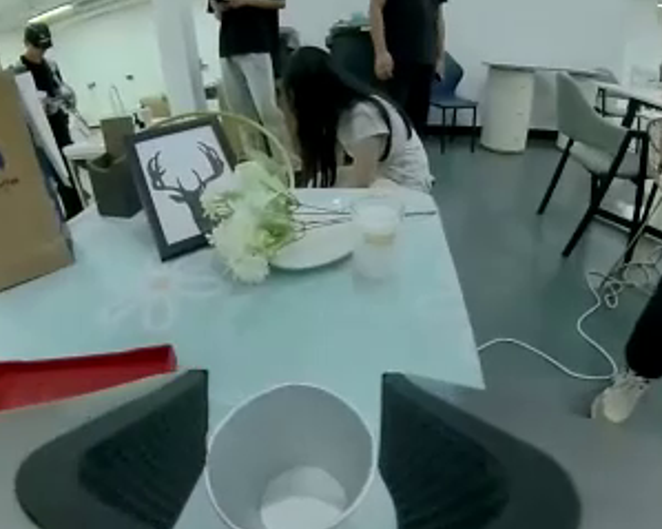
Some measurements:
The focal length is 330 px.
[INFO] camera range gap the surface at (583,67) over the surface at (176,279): 1.91 meters.
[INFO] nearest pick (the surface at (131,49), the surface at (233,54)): The surface at (233,54).
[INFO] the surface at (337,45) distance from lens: 2.12 meters.
